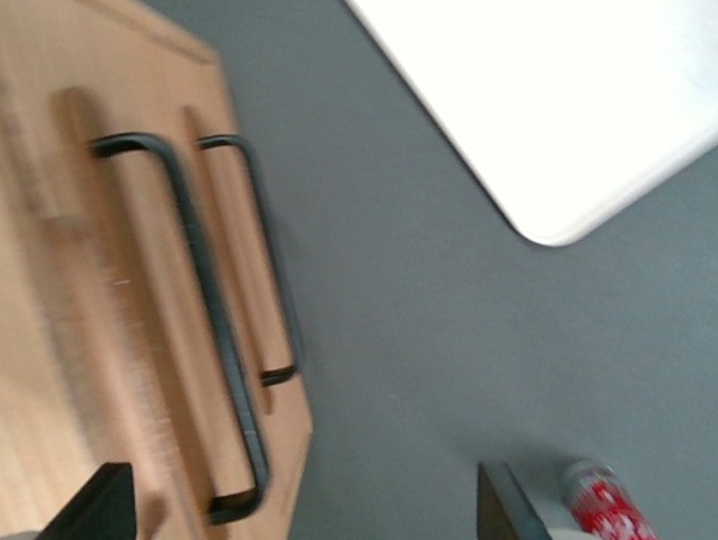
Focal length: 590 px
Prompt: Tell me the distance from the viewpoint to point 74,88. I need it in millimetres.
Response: I'd estimate 222 millimetres.

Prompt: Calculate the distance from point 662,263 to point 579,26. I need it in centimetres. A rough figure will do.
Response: Approximately 21 centimetres.

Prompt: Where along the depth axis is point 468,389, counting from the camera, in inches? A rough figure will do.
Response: About 21 inches from the camera.

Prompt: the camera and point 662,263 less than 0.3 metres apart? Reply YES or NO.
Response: NO

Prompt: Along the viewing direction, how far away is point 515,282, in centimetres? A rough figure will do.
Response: Approximately 51 centimetres.

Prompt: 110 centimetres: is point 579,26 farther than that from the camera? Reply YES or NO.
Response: NO

